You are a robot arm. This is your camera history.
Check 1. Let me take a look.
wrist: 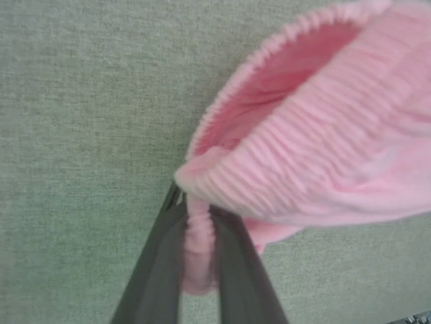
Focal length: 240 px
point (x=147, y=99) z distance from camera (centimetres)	10.2
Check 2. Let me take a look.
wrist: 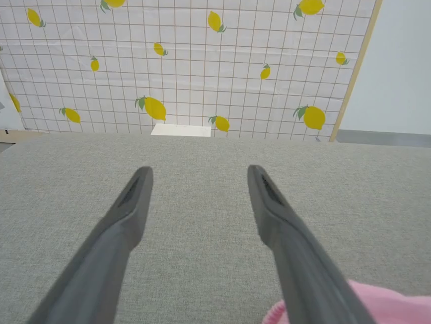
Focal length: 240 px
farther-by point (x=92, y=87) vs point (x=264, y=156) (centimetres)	46.5
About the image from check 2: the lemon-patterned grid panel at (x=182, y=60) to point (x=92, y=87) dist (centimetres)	34.9
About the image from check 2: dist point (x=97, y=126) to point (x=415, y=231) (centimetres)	96.5
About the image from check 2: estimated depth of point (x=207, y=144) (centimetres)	39.0
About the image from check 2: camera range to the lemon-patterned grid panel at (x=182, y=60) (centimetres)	79.2
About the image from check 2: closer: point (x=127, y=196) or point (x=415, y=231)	point (x=127, y=196)
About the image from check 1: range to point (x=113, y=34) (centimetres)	9.3
